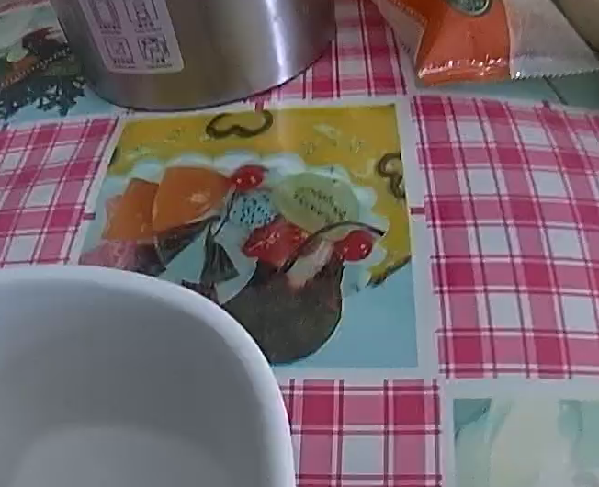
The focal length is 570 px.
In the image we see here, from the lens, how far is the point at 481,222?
0.619 ft

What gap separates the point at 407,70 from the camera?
0.786ft

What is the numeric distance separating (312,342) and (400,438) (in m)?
0.039

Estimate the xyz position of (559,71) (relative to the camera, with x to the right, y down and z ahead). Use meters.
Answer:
(0.113, -0.080, 0.223)

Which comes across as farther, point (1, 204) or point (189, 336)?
point (1, 204)

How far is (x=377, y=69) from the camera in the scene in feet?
0.793

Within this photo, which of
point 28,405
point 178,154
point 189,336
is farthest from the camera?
point 178,154

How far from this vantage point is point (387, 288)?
0.579 ft

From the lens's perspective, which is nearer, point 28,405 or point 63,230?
point 28,405

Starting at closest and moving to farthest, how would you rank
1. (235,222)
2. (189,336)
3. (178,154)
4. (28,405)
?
(189,336) < (28,405) < (235,222) < (178,154)

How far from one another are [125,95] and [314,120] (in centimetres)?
8.2

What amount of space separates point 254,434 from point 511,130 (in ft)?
0.565

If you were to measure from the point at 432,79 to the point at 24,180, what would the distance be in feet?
0.554

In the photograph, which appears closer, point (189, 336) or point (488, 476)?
point (189, 336)

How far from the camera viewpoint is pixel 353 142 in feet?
0.705

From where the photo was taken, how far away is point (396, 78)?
236 millimetres

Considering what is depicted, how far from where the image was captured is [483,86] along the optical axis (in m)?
0.231

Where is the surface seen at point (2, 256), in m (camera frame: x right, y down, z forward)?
(-0.112, 0.001, 0.194)

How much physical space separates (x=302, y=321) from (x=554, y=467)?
87mm

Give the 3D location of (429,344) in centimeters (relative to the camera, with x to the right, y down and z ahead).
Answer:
(3.9, 2.9, 16.4)

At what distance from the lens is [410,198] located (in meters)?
0.197

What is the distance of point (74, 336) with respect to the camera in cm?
12.1
